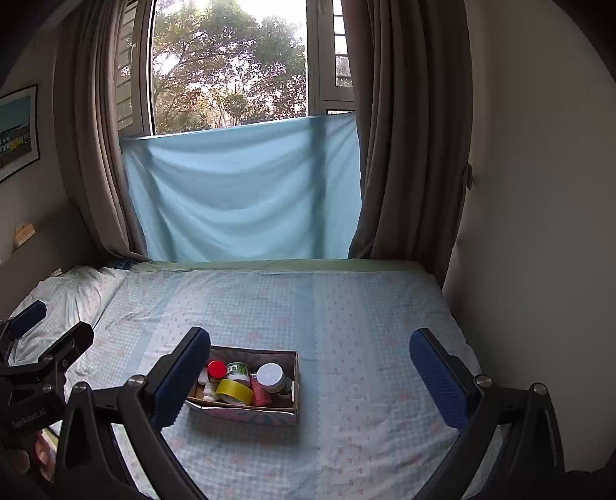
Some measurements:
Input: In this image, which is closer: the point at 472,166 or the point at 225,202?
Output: point at 472,166
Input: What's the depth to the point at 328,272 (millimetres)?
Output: 930
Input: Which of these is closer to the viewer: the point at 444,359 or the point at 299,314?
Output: point at 444,359
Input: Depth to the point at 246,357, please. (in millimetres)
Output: 570
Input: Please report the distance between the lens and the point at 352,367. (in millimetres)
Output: 580
